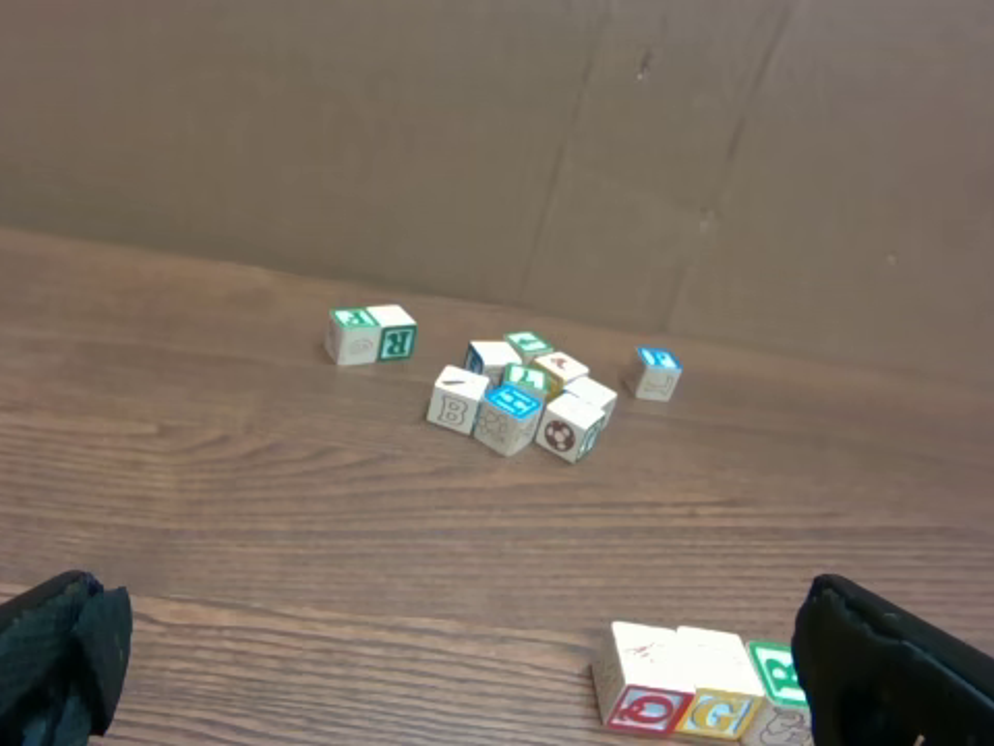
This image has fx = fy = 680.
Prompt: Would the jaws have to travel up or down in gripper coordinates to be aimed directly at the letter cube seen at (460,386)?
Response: In the gripper's frame, the vertical direction toward the letter cube seen at (460,386) is down.

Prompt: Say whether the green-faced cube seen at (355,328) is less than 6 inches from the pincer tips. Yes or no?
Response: no

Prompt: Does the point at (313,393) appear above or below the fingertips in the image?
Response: In the image, the point at (313,393) is above the fingertips.

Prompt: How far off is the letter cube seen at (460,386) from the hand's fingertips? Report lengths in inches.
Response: It measures 13.5 inches.

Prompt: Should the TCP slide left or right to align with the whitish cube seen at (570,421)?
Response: I'd say right.

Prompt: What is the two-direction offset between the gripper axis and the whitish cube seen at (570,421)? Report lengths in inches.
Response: Aligning the claw with the whitish cube seen at (570,421) in the gripper's frame takes 3.3 inches to the right and 5.6 inches down.

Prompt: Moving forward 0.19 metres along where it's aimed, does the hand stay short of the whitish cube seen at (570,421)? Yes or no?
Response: yes

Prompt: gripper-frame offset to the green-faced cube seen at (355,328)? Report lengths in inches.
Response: You'd move 2.3 inches to the left, 4.3 inches down and 14.6 inches forward.

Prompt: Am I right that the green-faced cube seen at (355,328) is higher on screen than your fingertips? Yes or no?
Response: Yes.

